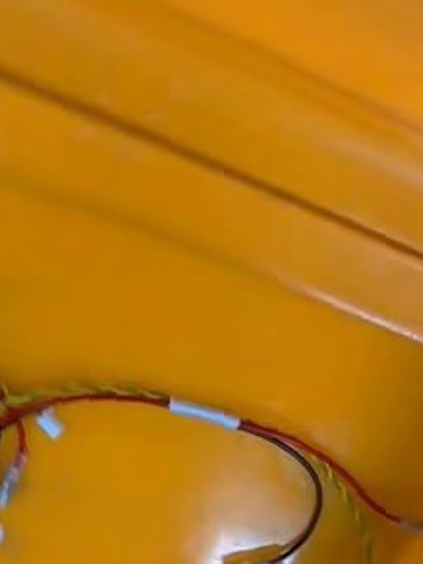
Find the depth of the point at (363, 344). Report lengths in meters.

0.207 m

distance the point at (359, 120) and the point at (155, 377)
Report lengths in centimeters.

10.7 cm

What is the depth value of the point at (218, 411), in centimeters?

20.8 cm

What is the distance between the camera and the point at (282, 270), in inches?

5.1 in

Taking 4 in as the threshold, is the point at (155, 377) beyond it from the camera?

yes

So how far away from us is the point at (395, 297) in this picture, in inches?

5.2 in

